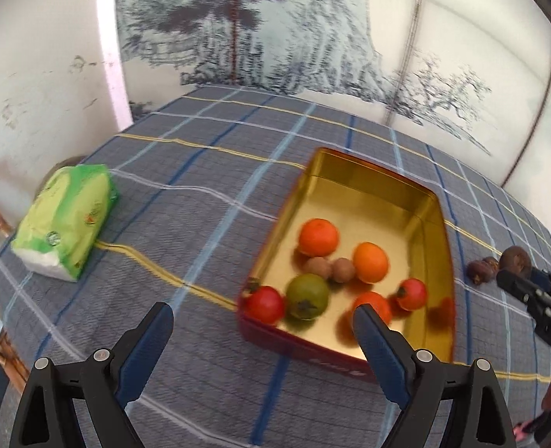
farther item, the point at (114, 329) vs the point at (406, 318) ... point at (406, 318)
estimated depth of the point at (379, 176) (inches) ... 11.3
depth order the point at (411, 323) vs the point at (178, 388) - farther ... point at (411, 323)
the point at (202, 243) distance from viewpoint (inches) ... 9.0
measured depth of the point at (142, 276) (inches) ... 7.4
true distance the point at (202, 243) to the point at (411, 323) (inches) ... 8.9
